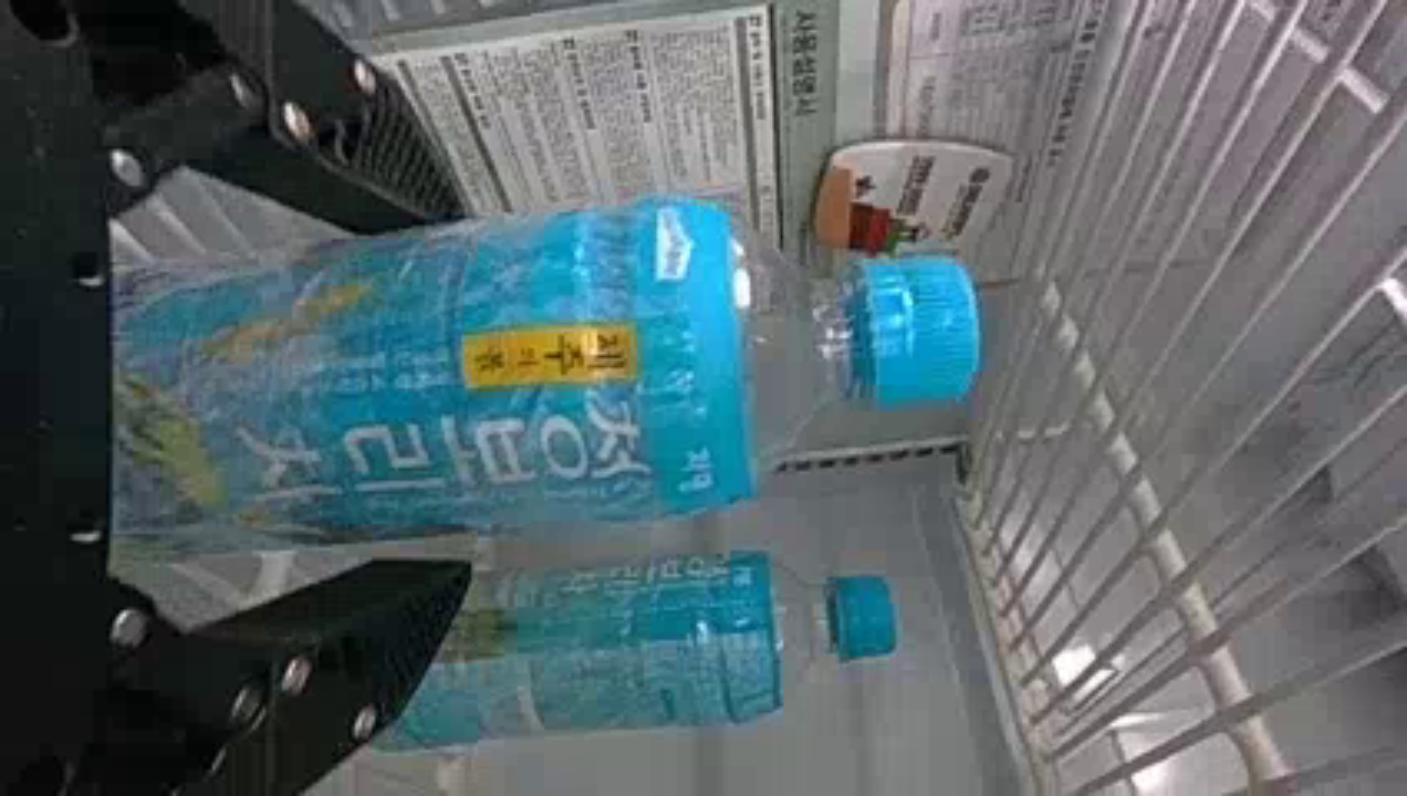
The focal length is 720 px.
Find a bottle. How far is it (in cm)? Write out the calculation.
Location: (671, 638)
Opposite edges: (628, 562), (641, 728)
Apparent size = √((641 − 628)² + (728 − 562)²) = 167 px
Physical size ≈ 5.8 cm
Distance = focal length × physical size ÷ apparent size = 720 × 5.8 ÷ 167 = 25.0 cm
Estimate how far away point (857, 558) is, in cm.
41.6
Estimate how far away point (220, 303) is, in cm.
13.1
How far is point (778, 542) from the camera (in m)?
0.426
